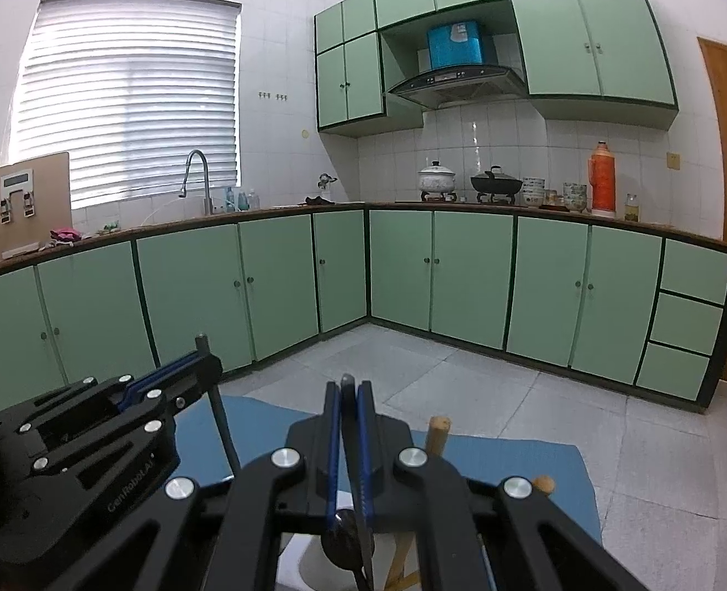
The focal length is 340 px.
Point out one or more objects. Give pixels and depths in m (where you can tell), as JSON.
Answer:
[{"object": "black spoon", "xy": [340, 543]}, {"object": "blue mat", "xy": [511, 456], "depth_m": 0.364}, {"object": "dark utensil", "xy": [362, 523]}]

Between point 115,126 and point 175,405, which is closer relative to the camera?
point 175,405

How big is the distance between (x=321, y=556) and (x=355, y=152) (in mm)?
2814

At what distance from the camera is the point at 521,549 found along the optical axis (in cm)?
5.0

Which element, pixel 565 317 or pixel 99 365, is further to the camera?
pixel 565 317

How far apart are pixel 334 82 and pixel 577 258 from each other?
193.8 cm

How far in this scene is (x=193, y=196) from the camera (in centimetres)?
170.9

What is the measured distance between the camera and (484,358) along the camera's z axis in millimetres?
1707

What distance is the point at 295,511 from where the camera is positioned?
0.064 m

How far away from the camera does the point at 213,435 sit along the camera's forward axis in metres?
0.414

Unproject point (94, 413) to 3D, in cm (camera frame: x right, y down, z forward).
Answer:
(-13.0, 5.6, 11.8)

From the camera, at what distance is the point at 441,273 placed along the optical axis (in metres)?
1.807

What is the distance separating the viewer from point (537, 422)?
1.144m

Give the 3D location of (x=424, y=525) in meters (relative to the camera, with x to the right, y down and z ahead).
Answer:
(0.014, 0.051, 0.062)

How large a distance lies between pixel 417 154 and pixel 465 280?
1113 millimetres

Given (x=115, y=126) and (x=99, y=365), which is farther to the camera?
(x=115, y=126)

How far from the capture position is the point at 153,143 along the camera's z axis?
1490mm

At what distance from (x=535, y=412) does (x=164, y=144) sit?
228.9 centimetres
